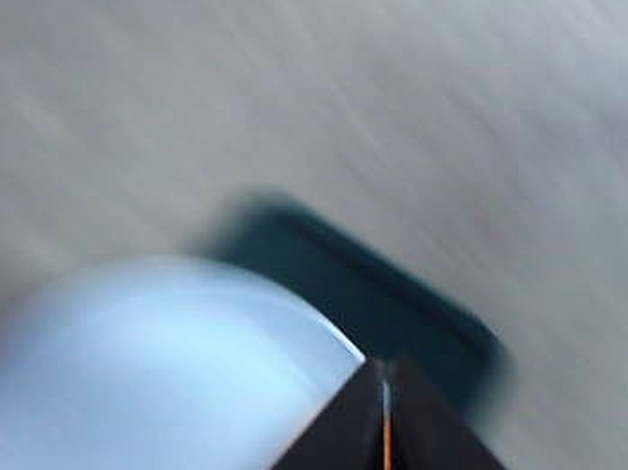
1. How far apart, point to point, are point column 76, row 283 and point column 517, row 247?
[1] 25cm [2] 43cm
1
2. farther from camera: point column 517, row 247 than point column 547, row 38?
[1] No [2] Yes
1
3. Which of point column 76, row 283 and point column 402, row 63 is at the front, depth-wise?
[1] point column 76, row 283 [2] point column 402, row 63
1
4. Which object, point column 278, row 197 or point column 260, row 386, has more distance to the camera?
[1] point column 278, row 197 [2] point column 260, row 386
1
5. camera to point column 137, row 146 distance pls
[1] 29cm [2] 50cm
2
